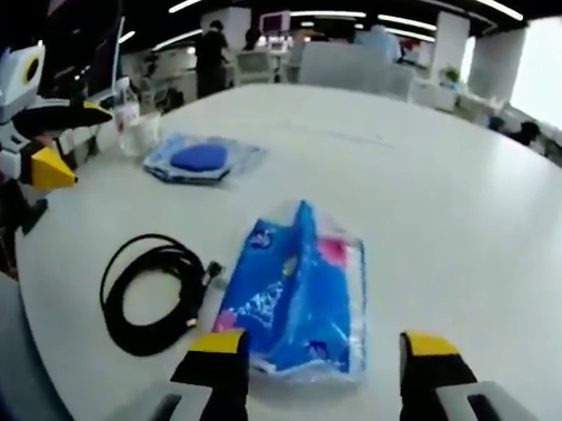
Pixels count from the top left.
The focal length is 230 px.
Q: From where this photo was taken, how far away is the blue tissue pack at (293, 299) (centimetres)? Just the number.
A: 14.1
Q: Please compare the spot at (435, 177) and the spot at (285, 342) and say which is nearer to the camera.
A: spot at (285, 342)
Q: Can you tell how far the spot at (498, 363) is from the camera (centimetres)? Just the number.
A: 9.5
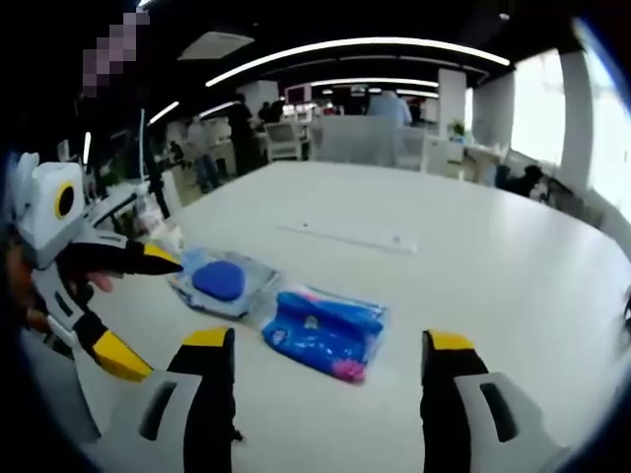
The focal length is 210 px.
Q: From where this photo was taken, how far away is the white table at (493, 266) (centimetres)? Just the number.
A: 30.5
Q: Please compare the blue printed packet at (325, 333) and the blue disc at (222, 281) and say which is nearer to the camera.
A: blue printed packet
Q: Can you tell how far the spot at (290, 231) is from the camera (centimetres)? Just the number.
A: 44.9
